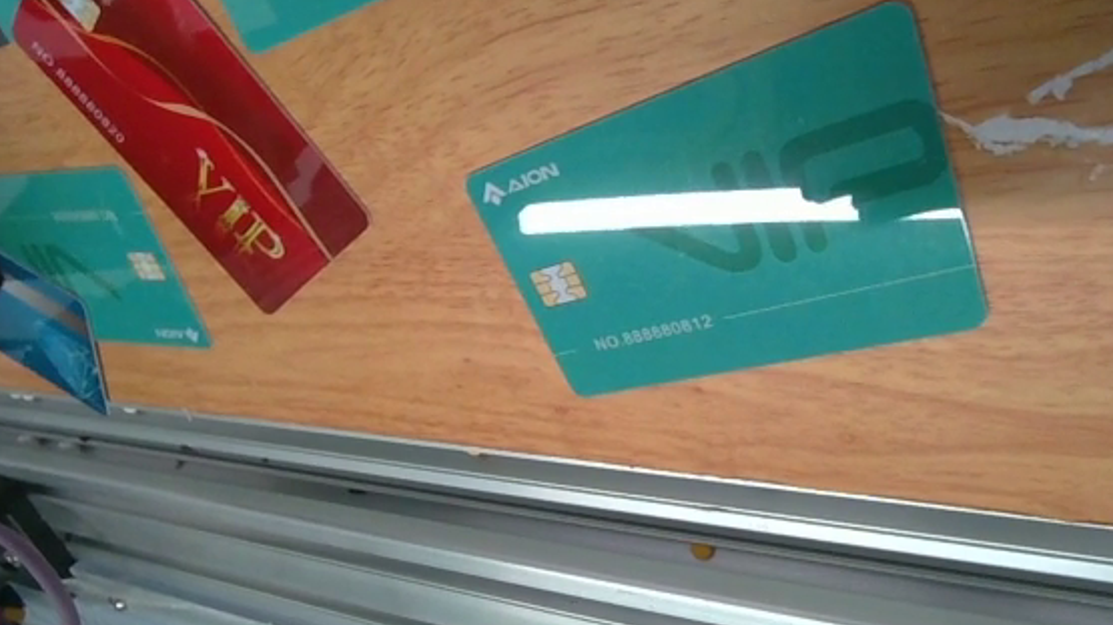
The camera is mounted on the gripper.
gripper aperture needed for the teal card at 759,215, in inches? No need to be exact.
roughly 2 in
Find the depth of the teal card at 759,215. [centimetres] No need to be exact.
roughly 14 cm
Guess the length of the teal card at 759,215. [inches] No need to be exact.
roughly 3 in
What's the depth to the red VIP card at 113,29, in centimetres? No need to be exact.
roughly 17 cm
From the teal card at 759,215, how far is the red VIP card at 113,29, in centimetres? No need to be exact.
roughly 15 cm
